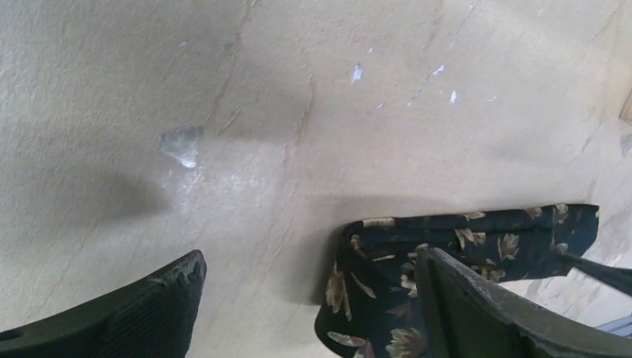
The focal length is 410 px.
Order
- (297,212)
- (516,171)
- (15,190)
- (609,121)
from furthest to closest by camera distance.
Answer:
(609,121)
(516,171)
(297,212)
(15,190)

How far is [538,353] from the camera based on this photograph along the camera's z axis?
6.7 centimetres

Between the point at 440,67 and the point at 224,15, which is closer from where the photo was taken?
the point at 224,15

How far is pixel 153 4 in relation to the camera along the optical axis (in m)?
0.140

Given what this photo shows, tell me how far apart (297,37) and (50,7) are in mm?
85

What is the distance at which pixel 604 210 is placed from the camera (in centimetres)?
41.0

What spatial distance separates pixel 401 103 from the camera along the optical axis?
212 mm

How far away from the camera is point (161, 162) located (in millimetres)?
161

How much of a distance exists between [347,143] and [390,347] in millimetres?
103

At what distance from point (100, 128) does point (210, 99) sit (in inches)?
1.58

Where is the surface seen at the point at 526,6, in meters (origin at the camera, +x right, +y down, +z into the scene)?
(0.125, -0.102, 0.234)

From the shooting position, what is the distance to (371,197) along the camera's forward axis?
8.89 inches

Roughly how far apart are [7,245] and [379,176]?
6.47 inches

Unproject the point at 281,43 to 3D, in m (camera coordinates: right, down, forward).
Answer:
(-0.014, -0.055, 0.168)

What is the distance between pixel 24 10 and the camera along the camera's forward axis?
125 millimetres

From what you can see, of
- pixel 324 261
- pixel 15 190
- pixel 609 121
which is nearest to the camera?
pixel 15 190

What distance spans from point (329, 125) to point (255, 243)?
67 millimetres

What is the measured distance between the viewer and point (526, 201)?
31.8cm

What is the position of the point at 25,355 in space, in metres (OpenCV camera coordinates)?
(-0.045, 0.027, 0.064)

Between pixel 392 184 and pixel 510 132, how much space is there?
10.5 centimetres

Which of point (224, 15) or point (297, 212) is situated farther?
point (297, 212)

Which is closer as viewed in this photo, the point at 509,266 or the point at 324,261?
the point at 324,261

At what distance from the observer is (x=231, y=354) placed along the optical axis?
217 millimetres
